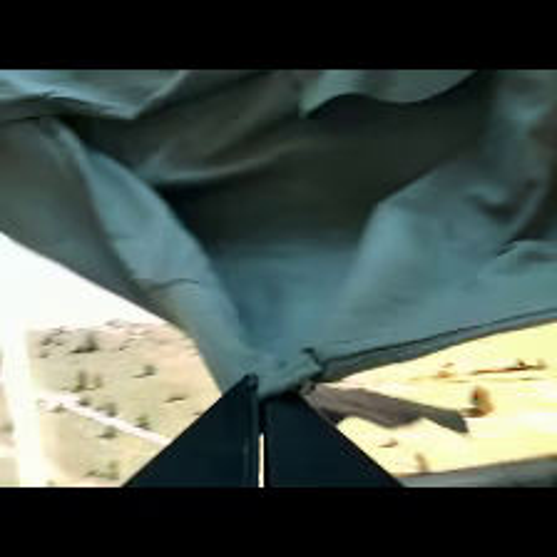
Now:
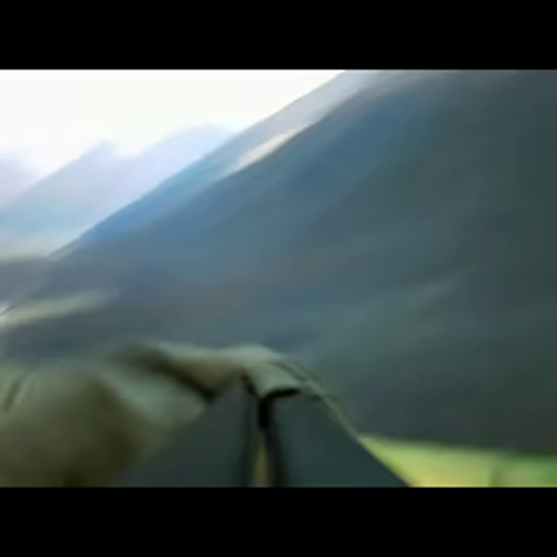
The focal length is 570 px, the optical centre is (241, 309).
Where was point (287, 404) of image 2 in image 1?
on the gripper
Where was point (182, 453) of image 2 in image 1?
on the gripper
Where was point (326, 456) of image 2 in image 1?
on the gripper
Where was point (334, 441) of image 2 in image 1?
on the gripper
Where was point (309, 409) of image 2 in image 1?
on the gripper
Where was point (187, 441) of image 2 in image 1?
on the gripper
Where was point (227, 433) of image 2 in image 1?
on the gripper
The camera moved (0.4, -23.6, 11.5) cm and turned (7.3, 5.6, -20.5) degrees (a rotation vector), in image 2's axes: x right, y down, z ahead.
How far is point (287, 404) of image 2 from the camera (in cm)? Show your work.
In image 1: it moves with the camera, so can't triangulate
Depth by eye ~ 14.2 cm
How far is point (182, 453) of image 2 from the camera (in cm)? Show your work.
In image 1: it moves with the camera, so can't triangulate
Depth by eye ~ 11.3 cm
